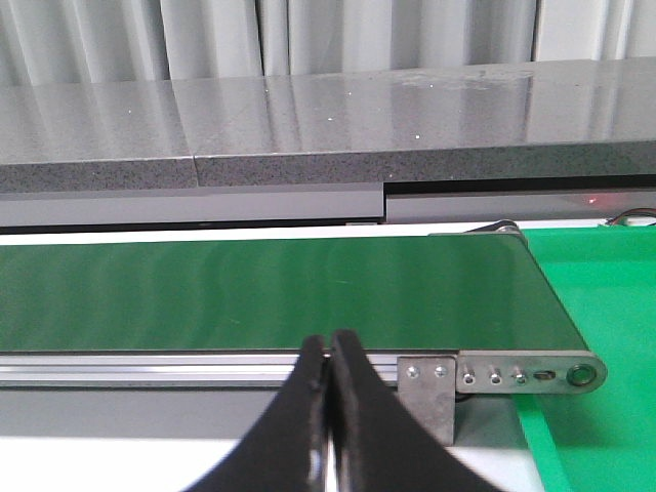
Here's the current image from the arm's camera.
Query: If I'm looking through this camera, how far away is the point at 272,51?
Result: approximately 1163 mm
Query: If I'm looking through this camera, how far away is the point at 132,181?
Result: approximately 608 mm
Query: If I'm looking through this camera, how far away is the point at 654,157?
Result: approximately 548 mm
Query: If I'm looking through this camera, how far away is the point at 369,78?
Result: approximately 1041 mm
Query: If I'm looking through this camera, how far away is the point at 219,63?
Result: approximately 1197 mm
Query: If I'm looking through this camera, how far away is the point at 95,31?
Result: approximately 1186 mm
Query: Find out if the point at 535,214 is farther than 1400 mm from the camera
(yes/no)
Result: no
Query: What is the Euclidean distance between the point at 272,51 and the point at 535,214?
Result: approximately 778 mm
